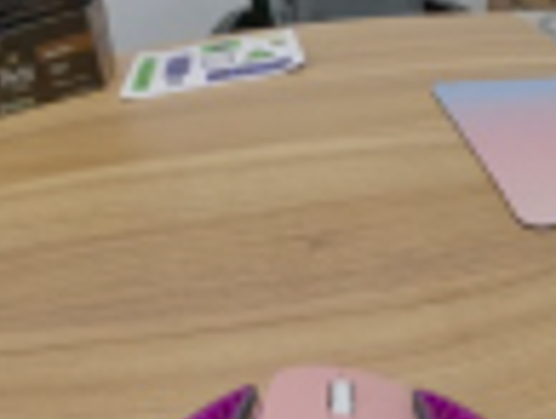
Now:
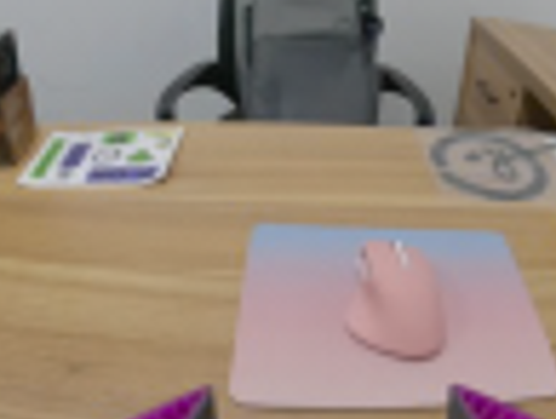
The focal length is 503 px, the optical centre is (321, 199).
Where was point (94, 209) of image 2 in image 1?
[235, 100]
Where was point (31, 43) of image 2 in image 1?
hidden
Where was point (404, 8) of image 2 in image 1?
out of view
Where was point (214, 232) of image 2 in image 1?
[392, 97]
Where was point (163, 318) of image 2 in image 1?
[394, 172]
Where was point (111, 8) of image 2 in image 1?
out of view
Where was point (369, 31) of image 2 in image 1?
out of view
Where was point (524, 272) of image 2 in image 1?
out of view
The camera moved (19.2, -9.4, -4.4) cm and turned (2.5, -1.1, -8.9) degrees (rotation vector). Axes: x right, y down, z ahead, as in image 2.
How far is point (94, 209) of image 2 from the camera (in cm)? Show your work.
In image 1: (235, 100)
Lens distortion: too large to triangulate
Depth ≈ 51.1 cm
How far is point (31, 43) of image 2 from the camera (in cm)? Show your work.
In image 1: hidden, so can't triangulate
Depth ≈ 163.9 cm
